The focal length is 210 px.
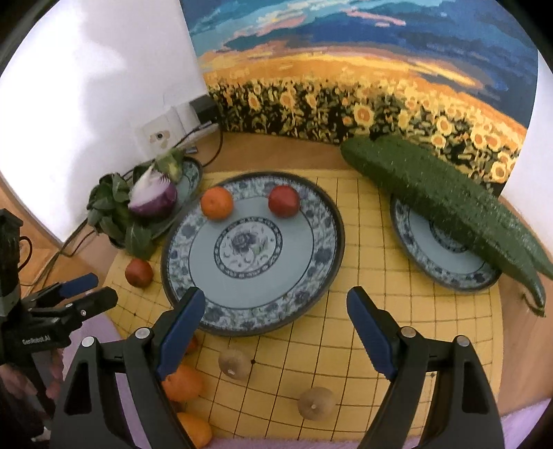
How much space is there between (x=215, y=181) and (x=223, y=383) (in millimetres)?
240

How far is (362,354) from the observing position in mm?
128

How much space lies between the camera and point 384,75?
6.53 inches

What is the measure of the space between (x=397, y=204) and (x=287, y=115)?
207mm

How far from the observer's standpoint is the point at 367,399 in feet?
0.346

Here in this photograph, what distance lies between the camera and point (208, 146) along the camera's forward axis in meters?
0.356

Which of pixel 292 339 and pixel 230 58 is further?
pixel 230 58

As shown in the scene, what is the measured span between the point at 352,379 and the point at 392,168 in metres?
0.174

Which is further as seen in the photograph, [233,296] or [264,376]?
[233,296]

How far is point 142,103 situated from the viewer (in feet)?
0.910

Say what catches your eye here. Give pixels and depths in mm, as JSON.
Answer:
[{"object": "red fruit", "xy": [283, 201], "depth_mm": 189}, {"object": "long cucumber", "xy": [449, 200], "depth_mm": 132}, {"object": "blue patterned plate", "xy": [311, 242], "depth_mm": 186}, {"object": "red apple", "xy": [138, 273], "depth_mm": 183}]

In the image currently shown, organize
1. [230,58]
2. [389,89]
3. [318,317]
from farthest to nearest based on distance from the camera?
[230,58], [389,89], [318,317]

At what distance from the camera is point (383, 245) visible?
17.6cm

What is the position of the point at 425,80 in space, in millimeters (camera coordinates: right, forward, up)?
(158, 141, 161)

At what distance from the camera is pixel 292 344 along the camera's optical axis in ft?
0.471

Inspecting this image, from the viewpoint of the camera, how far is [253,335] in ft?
0.438

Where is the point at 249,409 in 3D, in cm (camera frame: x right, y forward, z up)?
(-2.1, 11.6, -13.3)

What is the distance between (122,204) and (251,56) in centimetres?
26.8
